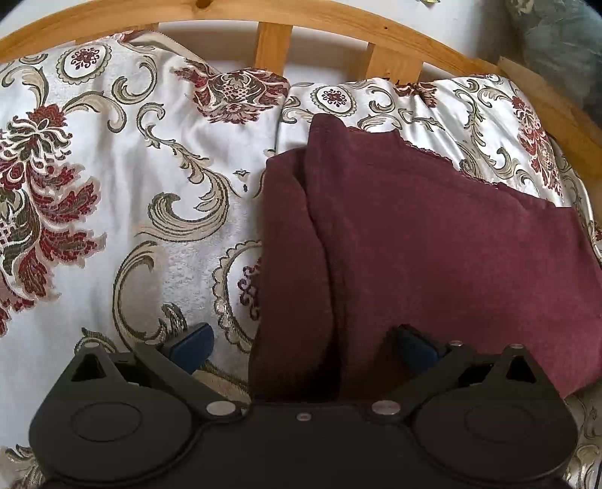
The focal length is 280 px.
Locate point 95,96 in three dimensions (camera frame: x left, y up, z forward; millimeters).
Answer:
(196, 155, 177)

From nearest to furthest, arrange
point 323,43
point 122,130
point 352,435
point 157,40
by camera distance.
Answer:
1. point 352,435
2. point 122,130
3. point 157,40
4. point 323,43

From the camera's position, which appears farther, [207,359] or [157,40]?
[157,40]

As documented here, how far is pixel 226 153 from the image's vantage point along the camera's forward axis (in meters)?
0.237

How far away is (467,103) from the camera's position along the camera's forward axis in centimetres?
35.4

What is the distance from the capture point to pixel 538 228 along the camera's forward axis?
0.825ft

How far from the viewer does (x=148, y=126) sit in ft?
0.724

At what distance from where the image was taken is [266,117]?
28.1 cm

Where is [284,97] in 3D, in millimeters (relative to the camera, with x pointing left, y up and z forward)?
(25, 201, 308)

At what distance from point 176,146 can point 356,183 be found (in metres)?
0.160

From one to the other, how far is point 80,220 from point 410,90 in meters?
0.466

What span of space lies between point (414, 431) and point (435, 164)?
0.270 m

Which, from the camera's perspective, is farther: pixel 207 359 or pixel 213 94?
pixel 213 94

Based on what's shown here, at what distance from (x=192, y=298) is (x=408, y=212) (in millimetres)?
169

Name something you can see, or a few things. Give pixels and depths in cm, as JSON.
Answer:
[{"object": "floral bedspread", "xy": [124, 181], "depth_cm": 17.6}, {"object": "dark maroon garment", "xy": [433, 241], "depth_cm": 20.2}, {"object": "wooden bed rail", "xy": [271, 41], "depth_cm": 30.5}]

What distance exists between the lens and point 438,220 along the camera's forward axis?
215mm

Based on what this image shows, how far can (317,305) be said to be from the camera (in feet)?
0.501

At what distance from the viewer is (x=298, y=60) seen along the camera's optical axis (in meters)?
0.362
